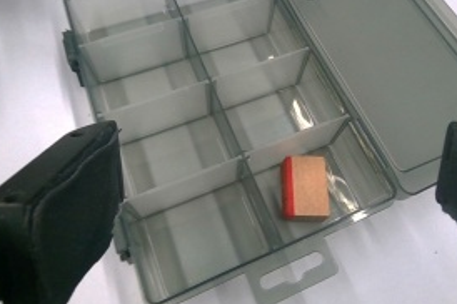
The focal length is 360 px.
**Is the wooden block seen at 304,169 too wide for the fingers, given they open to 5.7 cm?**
no

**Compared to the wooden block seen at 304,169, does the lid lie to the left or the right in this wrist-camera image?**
right

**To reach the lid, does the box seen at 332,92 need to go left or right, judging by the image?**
right

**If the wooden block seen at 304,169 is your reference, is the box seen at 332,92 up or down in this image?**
up

